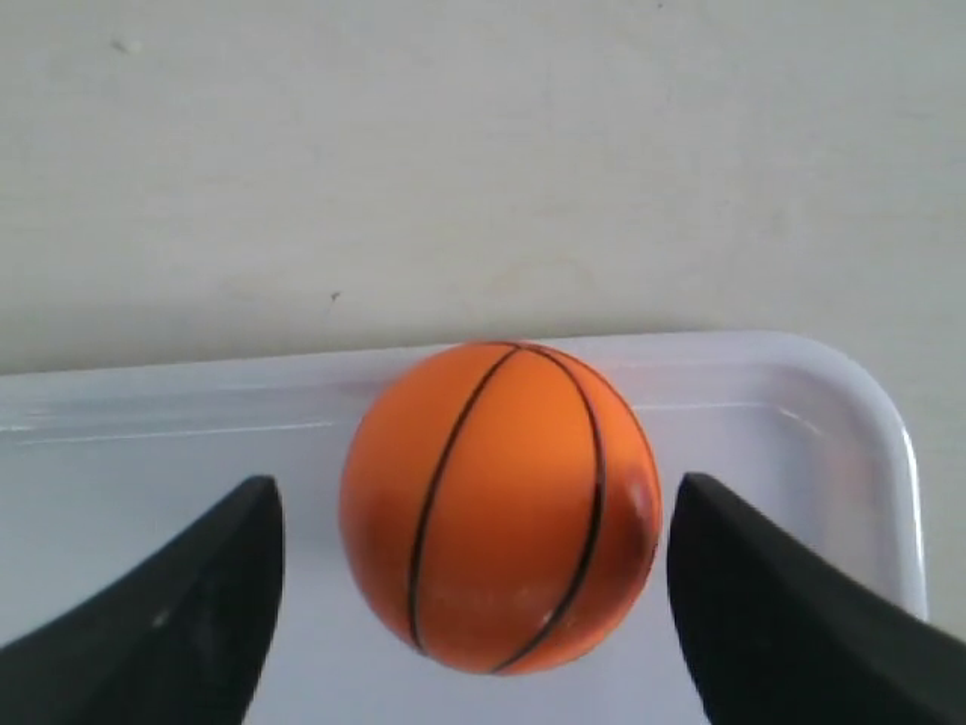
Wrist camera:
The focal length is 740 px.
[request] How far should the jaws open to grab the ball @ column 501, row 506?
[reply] 54mm
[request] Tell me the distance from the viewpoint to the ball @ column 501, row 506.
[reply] 112mm
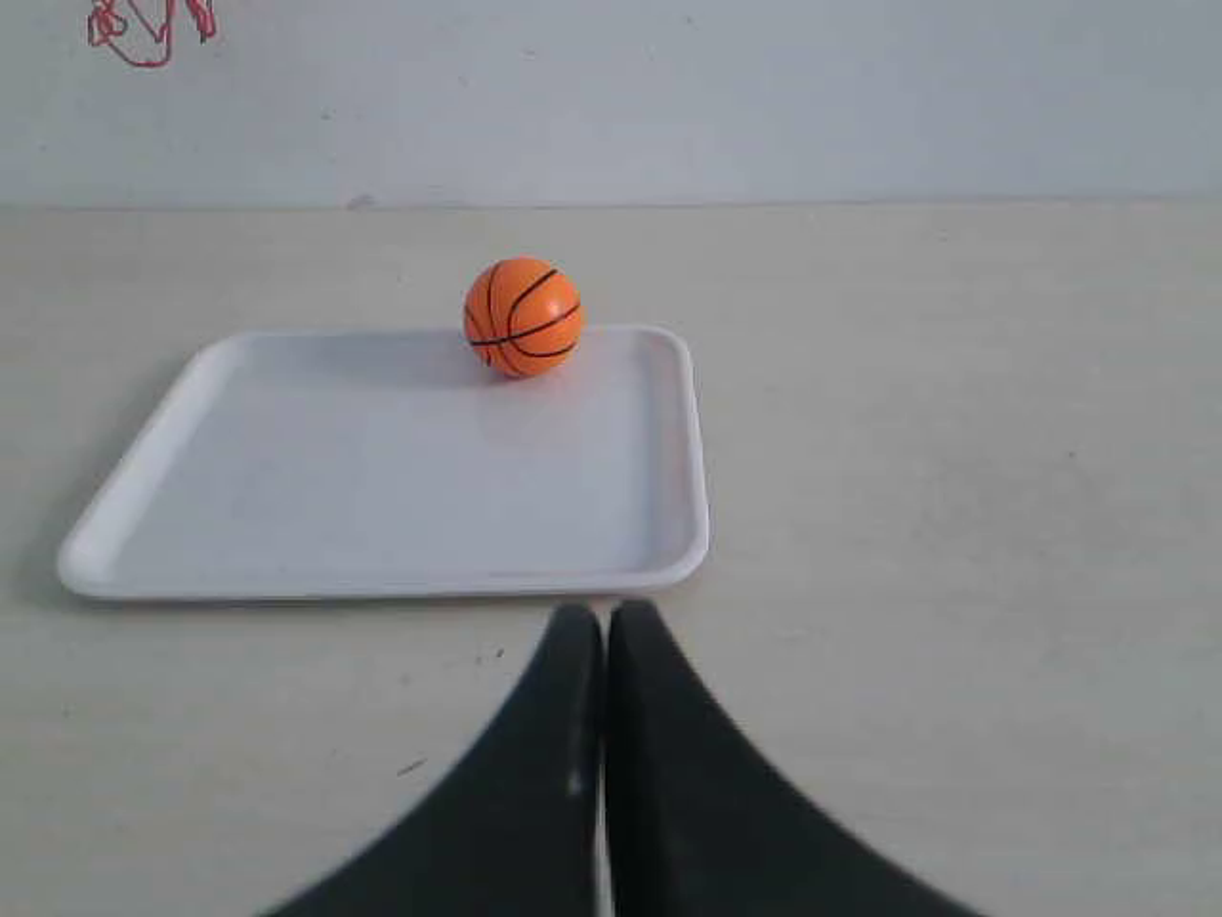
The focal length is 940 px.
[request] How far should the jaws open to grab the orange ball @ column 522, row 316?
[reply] 58mm
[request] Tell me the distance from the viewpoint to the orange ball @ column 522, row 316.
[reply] 447mm
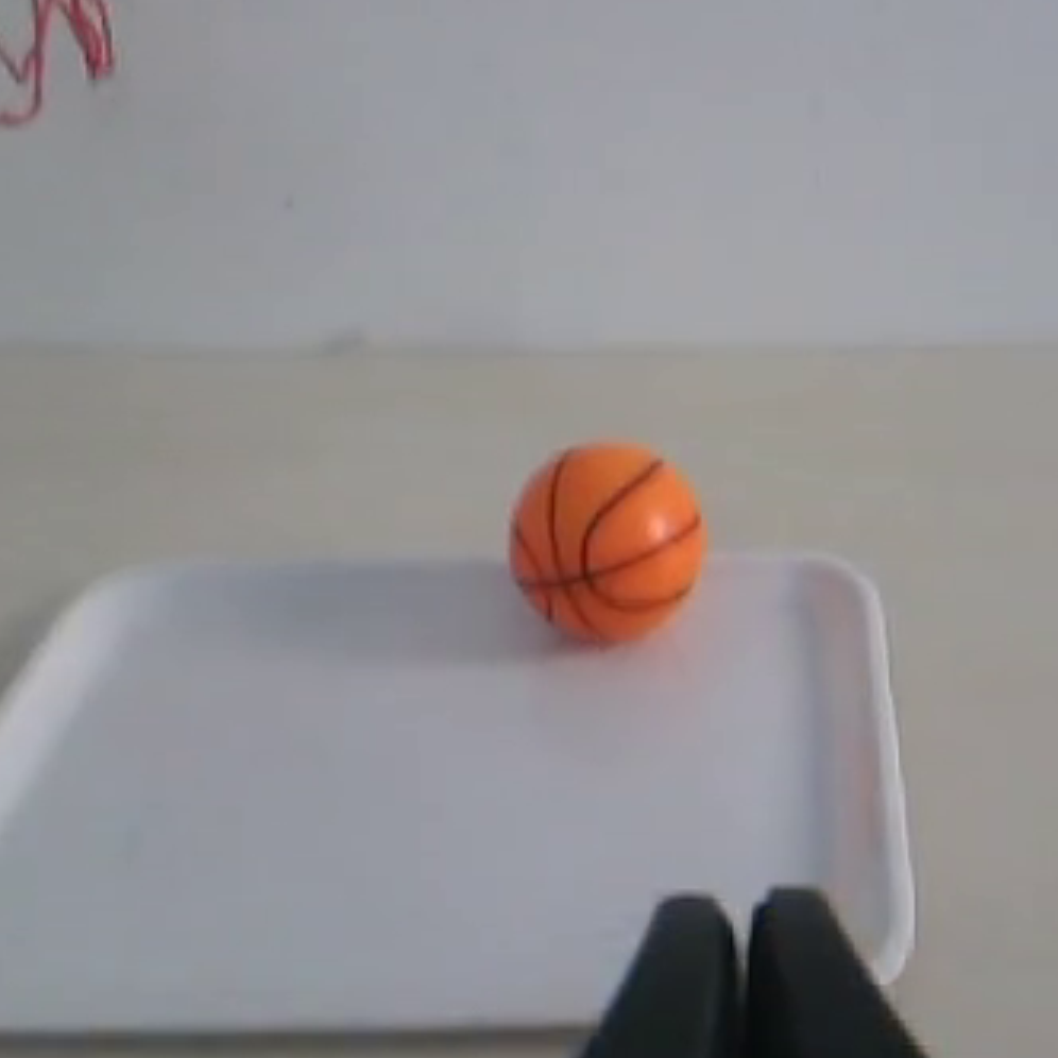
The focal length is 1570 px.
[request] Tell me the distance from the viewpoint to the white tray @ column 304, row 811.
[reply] 431mm
